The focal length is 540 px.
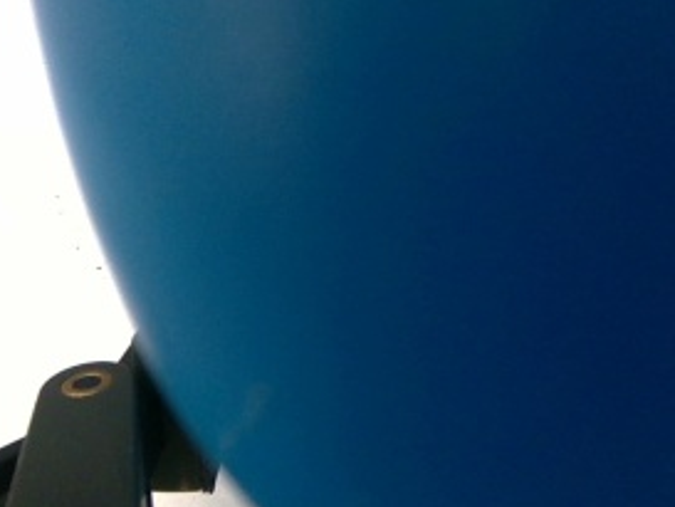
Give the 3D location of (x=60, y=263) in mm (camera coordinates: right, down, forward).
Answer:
(-101, 4, 194)

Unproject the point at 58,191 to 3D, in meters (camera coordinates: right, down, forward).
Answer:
(-0.113, -0.025, 0.215)

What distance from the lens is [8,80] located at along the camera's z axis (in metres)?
0.254

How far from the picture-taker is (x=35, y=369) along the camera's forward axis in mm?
171

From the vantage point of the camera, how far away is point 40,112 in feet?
0.792

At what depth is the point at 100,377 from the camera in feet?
0.272

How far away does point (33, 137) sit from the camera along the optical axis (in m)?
0.232

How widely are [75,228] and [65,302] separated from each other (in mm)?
33

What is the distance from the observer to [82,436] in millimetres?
68

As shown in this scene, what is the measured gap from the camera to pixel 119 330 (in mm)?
180

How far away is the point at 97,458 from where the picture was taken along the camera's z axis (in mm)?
64

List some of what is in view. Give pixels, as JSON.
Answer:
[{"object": "bottle", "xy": [495, 228]}]
